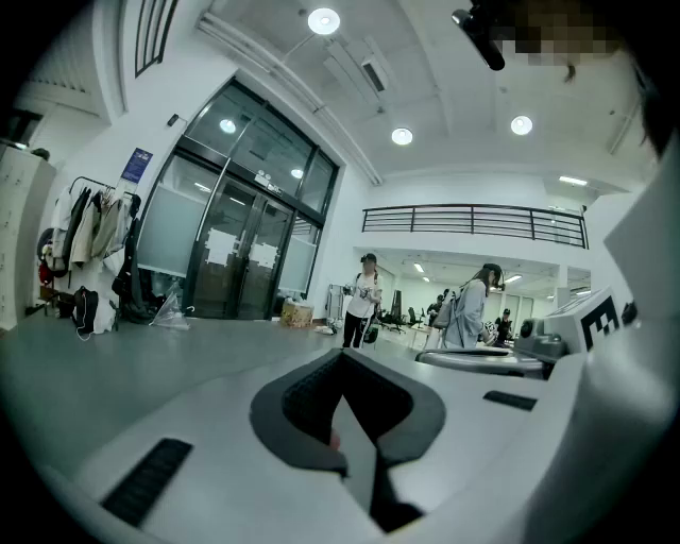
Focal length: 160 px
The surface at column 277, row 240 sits ten feet from the camera.
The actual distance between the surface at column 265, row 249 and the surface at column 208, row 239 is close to three feet.
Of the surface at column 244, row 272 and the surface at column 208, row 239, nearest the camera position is the surface at column 208, row 239.
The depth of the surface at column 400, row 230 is thirteen feet.
